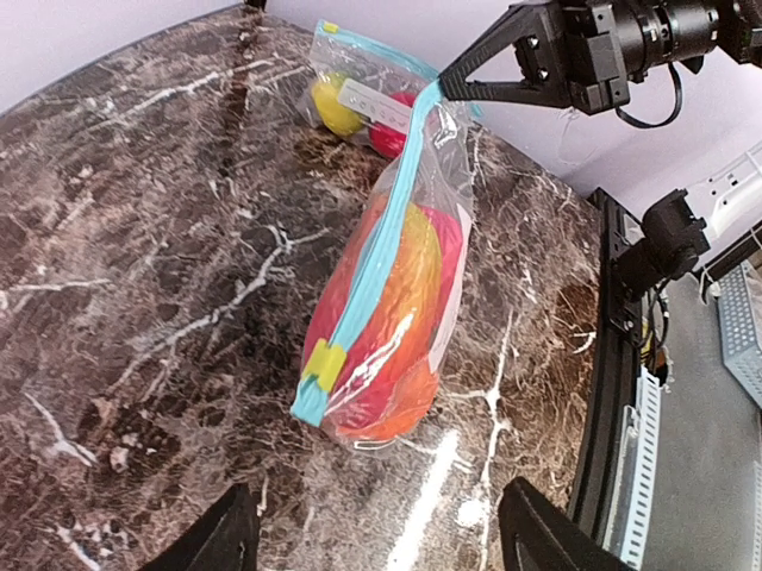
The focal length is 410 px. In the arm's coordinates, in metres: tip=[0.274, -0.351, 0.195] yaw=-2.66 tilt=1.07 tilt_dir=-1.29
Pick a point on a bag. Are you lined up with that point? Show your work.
Bag: pixel (366, 86)
Where the gripper would land if lowered vertically: (286, 521)
Offset right in the picture ≈ 0.023 m
Offset up in the picture ≈ 0.376 m
Picture right, in the arm's axes = (cos(yaw), sin(yaw)) = (cos(-2.66), sin(-2.66)) = (-0.886, -0.463)
Picture up, in the arm's axes = (-sin(yaw), cos(yaw)) = (0.463, -0.886)
Move = offset right * picture right + offset up * picture up = 0.023 * (-0.886, -0.463) + 0.376 * (0.463, -0.886) = (0.154, -0.344) m
Goal = tip + move = (0.274, -0.351) + (0.154, -0.344) = (0.428, -0.695) m
Distance to move = sqrt(0.154^2 + (-0.344)^2) = 0.377 m
Lined up (within 0.02 m)? 0.377 >= 0.02, so no
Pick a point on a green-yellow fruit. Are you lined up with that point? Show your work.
Green-yellow fruit: pixel (339, 119)
Where the gripper would land if lowered vertically: (286, 521)
Offset right in the picture ≈ 0.007 m
Offset up in the picture ≈ 0.364 m
Picture right, in the arm's axes = (cos(yaw), sin(yaw)) = (cos(-2.66), sin(-2.66)) = (-0.886, -0.463)
Picture up, in the arm's axes = (-sin(yaw), cos(yaw)) = (0.463, -0.886)
Move = offset right * picture right + offset up * picture up = 0.007 * (-0.886, -0.463) + 0.364 * (0.463, -0.886) = (0.162, -0.326) m
Goal = tip + move = (0.274, -0.351) + (0.162, -0.326) = (0.436, -0.677) m
Distance to move = sqrt(0.162^2 + (-0.326)^2) = 0.364 m
Lined up (within 0.02 m)? 0.364 >= 0.02, so no
